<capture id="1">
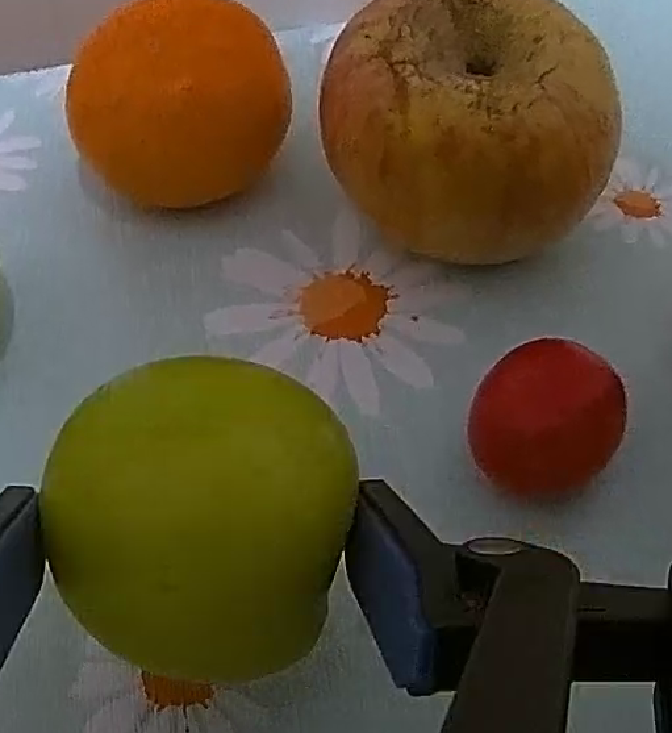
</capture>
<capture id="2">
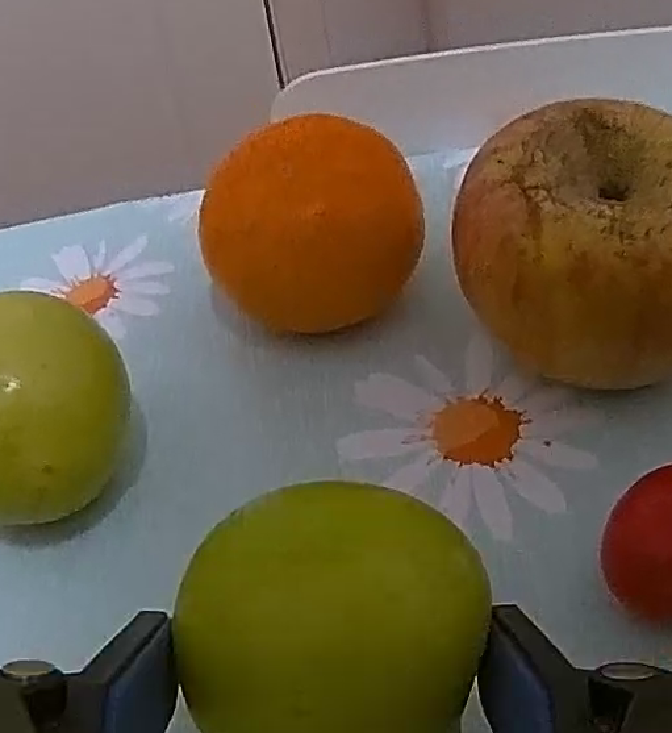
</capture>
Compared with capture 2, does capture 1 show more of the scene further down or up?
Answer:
Down
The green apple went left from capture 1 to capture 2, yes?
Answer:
No
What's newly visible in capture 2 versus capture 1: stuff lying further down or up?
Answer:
Up
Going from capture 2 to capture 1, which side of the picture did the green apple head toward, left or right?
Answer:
Left
